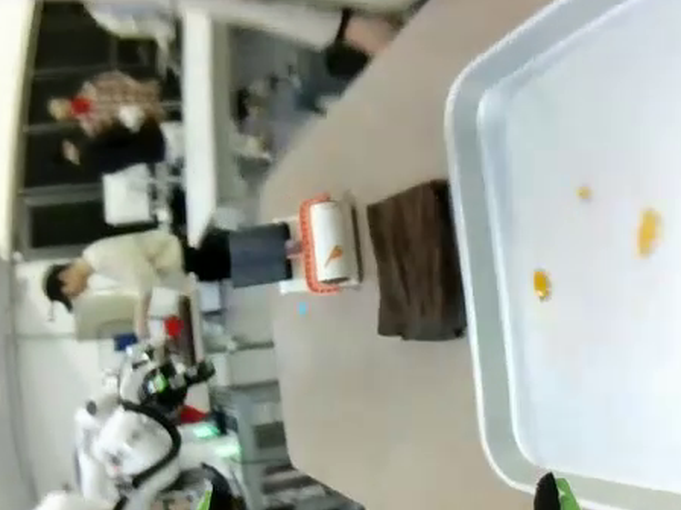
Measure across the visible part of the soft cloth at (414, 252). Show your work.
Real span: about 16.2 cm
Edge pixels: (408, 188), (423, 339)
Apparent span = sqrt((423 - 408)^2 + (339 - 188)^2) = 152 px
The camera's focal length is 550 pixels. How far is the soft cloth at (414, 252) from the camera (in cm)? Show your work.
Distance = focal length * real span / apparent span = 550 * 16.2 / 152 = 58.6 cm
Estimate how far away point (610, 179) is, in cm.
34.6
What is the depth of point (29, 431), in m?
4.726
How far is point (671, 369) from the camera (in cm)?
31.8
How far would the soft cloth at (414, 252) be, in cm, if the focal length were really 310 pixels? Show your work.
Distance = focal length * real span / apparent span = 310 * 16.2 / 152 = 33.0 cm
